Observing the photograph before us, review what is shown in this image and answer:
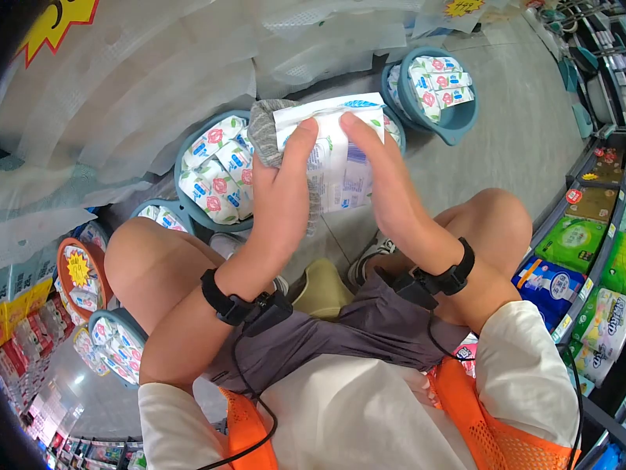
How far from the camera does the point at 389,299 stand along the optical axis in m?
0.419

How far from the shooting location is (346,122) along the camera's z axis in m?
0.195

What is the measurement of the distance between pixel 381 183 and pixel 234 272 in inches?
6.34

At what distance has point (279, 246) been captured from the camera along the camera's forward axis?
219 millimetres

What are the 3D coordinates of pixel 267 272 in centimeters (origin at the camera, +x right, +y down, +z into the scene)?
(-4.4, 3.6, 23.1)

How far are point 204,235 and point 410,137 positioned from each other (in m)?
0.719

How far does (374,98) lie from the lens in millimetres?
197

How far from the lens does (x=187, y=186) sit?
18.49 inches

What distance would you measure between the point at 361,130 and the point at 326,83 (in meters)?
0.611

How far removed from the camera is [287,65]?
1.158ft

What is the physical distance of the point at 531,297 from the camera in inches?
24.25

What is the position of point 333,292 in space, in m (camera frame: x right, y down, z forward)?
(0.051, 0.146, 0.603)

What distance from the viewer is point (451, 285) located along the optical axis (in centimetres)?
24.5

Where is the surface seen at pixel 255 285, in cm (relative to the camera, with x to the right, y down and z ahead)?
(-5.8, 5.0, 23.2)

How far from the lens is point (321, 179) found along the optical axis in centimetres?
24.7

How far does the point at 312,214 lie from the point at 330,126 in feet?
0.336
